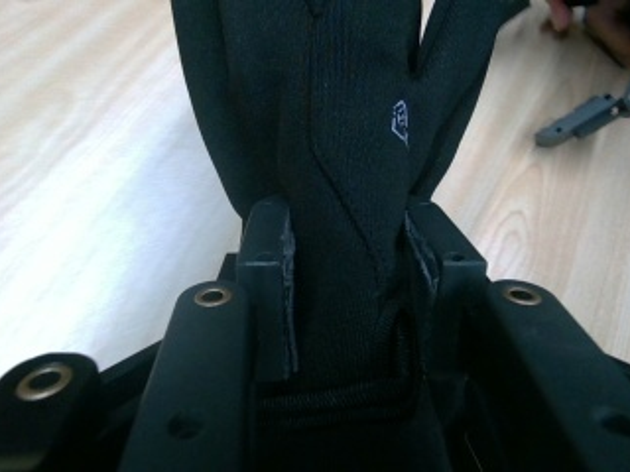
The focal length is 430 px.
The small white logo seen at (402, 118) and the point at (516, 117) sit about 20.5 centimeters from each other.
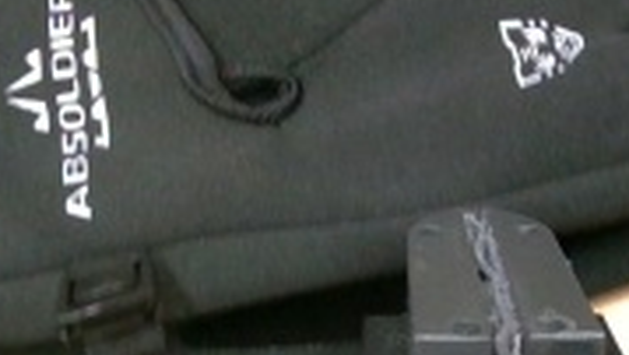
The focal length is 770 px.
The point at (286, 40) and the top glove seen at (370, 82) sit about 1.8 centimeters from each other.
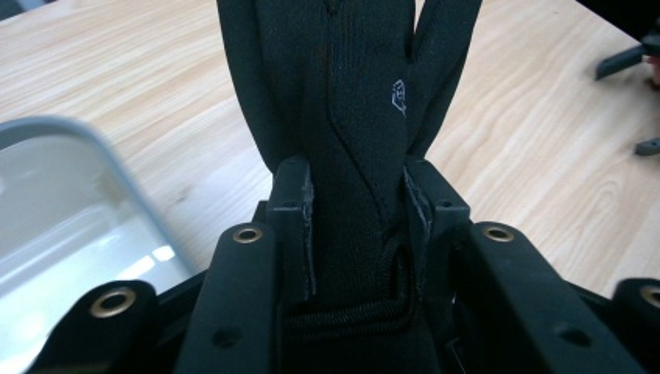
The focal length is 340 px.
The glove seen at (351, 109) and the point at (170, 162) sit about 21.0 centimeters from each other.
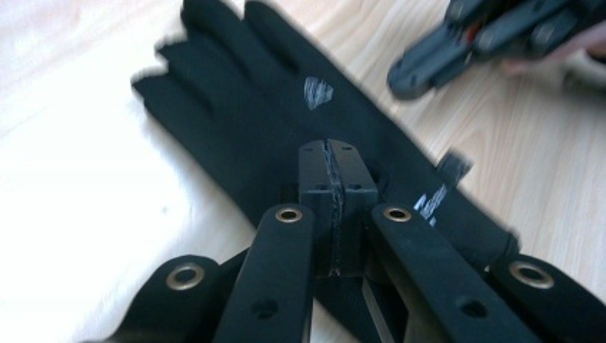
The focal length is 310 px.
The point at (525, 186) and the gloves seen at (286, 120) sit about 16.3 centimeters from each other.
